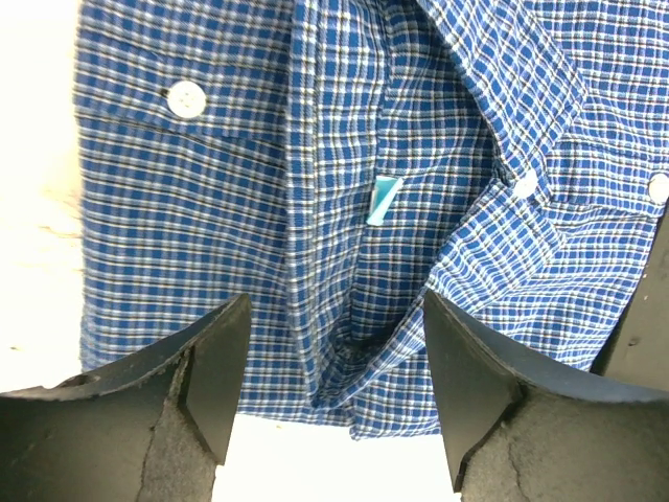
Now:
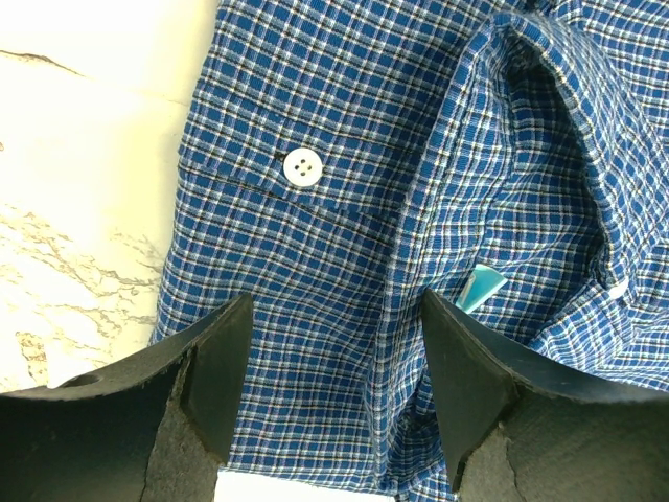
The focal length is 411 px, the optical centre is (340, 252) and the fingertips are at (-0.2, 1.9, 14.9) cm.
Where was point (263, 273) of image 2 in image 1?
[171, 208]
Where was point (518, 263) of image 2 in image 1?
[421, 172]
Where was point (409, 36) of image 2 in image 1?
out of view
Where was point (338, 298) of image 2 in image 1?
[252, 229]
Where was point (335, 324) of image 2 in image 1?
[257, 258]
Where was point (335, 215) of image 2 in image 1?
[230, 145]
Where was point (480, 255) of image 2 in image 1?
[378, 166]
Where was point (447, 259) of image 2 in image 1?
[344, 171]
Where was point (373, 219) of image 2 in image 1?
[271, 146]
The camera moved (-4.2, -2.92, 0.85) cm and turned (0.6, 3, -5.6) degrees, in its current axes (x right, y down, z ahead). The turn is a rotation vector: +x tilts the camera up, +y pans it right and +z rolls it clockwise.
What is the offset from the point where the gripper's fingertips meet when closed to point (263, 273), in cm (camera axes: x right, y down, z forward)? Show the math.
In image 1: (171, 208)
Lens distortion: small
Corrected for the turn = (171, 208) rotated by (-0.6, -3, 5.6) degrees = (151, 194)
Shift in x = 151 - 263 = -112 px
Pixels from centre = 151 - 340 = -189 px
Depth = (focal length × move right - pixels from centre × move ahead) / shift = (411 × (-4.2) - (-189) × 0.85) / (-112) = (-1726.2 - (-160.65)) / (-112) = -1565.55 / (-112) = 14.0 cm
Right of the camera = (x - centre x) × depth / focal length = (263 - 340) × 14.0 / 411 = -2.6 cm
Down from the camera = (y - centre y) × depth / focal length = (273 - 252) × 14.0 / 411 = 0.7 cm
Offset = (right, down, depth) - fingertips = (-2.6, 0.7, 14.0) - (-0.2, 1.9, 14.9) = (-2.4, -1.2, -0.9) cm
Between the fingers? maybe
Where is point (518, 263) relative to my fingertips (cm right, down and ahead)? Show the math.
In image 1: (421, 172)
Lens distortion: small
Corrected for the turn = (421, 172) rotated by (-0.6, -3, 5.6) degrees = (406, 184)
Shift in x = 406 - 518 = -112 px
Pixels from centre = 406 - 340 = 66 px
Depth = (focal length × move right - pixels from centre × move ahead) / shift = (411 × (-4.2) - 66 × 0.85) / (-112) = (-1726.2 - 56.1) / (-112) = -1782.3 / (-112) = 15.9 cm
Right of the camera = (x - centre x) × depth / focal length = (518 - 340) × 15.9 / 411 = 6.9 cm
Down from the camera = (y - centre y) × depth / focal length = (263 - 252) × 15.9 / 411 = 0.4 cm
Offset = (right, down, depth) - fingertips = (6.9, 0.4, 15.9) - (-0.2, 1.9, 14.9) = (7.1, -1.5, 1.0) cm
Between the fingers? no
